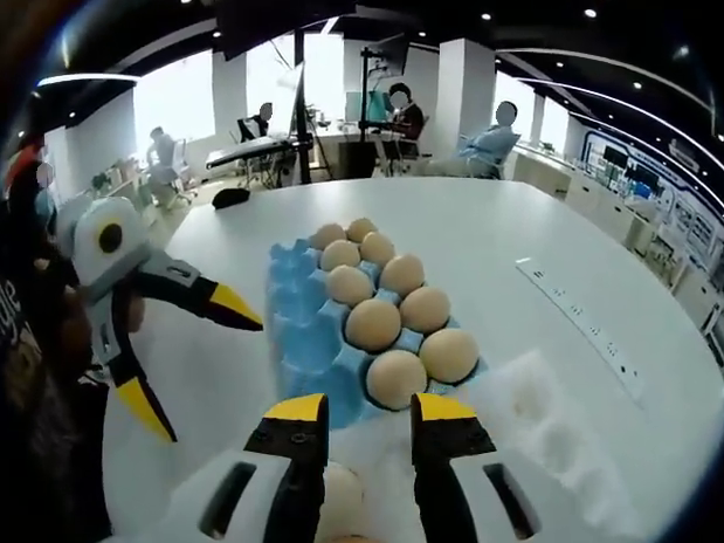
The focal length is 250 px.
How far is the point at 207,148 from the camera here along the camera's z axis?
335.3 cm

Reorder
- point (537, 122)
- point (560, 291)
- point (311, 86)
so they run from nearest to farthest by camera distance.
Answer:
point (560, 291) < point (311, 86) < point (537, 122)

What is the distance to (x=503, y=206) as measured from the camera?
0.547 metres

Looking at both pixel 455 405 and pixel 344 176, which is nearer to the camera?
pixel 455 405

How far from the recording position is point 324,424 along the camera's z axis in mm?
72

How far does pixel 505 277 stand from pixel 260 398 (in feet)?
1.093

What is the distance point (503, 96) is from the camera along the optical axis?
3781 millimetres

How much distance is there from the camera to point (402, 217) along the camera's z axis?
1.479 feet

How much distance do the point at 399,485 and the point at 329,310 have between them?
14.3 cm

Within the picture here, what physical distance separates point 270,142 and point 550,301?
76.7 centimetres

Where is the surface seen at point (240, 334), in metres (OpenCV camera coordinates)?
(-0.126, 0.064, 0.227)

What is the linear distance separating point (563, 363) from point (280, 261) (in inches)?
13.54

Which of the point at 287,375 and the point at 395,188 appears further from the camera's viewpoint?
the point at 395,188

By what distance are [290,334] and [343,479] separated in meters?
0.121

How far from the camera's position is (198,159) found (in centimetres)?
338.5

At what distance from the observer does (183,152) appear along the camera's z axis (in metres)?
2.787

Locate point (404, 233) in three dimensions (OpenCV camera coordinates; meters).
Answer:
(0.069, -0.063, 0.399)

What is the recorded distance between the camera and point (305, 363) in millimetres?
175

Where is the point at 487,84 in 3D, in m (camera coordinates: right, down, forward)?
(2.140, -3.300, 2.964)

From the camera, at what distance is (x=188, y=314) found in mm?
245

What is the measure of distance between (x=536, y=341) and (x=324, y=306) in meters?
0.230

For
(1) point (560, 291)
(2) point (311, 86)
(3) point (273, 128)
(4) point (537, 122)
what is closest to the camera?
(1) point (560, 291)
